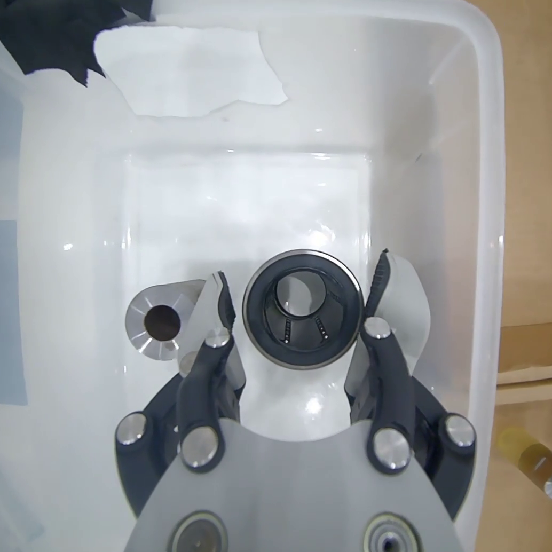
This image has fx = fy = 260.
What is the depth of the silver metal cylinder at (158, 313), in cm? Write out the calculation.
Actual size ≈ 3.8 cm
Opposite edges: (143, 354), (170, 284)
Size in the image = √((170 − 143)² + (354 − 284)²) = 75 px
Depth = focal length × actual size / size in the image = 260 × 3.8 / 75 = 13.2 cm
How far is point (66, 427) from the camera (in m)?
0.143
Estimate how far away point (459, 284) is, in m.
0.092
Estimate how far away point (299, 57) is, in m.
0.097
